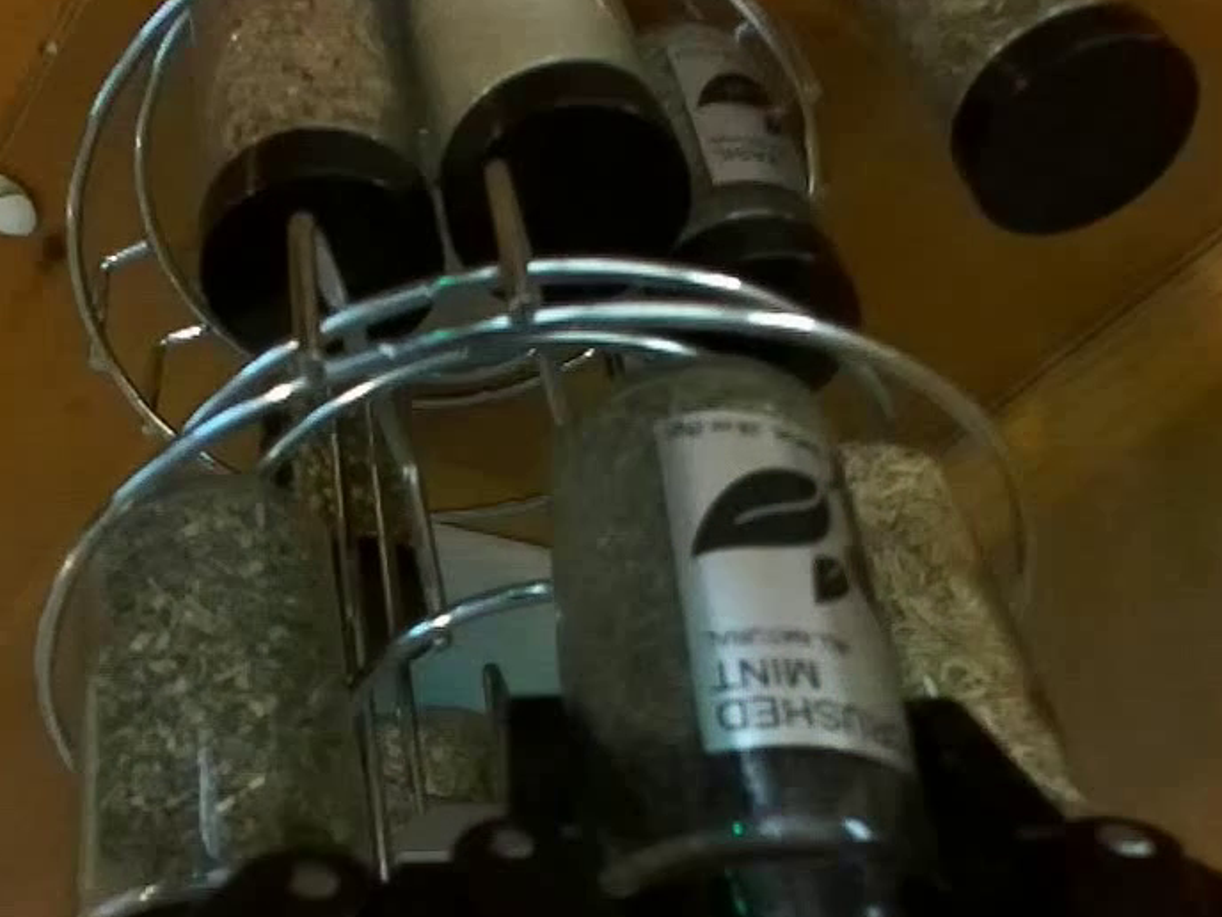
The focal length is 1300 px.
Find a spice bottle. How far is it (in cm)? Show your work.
Location: (730, 693)
Opposite edges: (569, 706), (889, 646)
Size in pixels = √((889 − 569)² + (706 − 646)²) = 326 px
Real size ≈ 3.9 cm
Distance from the camera = focal length × real size / size in pixels = 1300 × 3.9 / 326 = 15.6 cm
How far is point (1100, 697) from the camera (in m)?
0.394
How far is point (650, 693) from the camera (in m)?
0.151
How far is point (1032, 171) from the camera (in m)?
0.259
